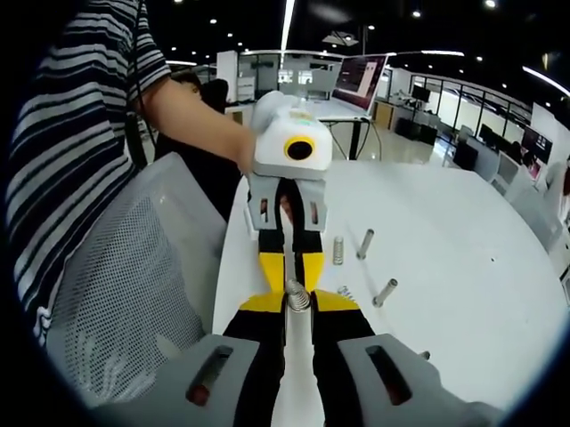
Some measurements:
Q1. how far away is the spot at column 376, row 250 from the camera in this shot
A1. About 30.3cm.

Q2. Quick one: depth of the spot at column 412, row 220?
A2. About 36.8cm.

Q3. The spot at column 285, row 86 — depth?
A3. About 441.5cm.

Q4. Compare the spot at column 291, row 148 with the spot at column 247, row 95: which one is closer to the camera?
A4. The spot at column 291, row 148.

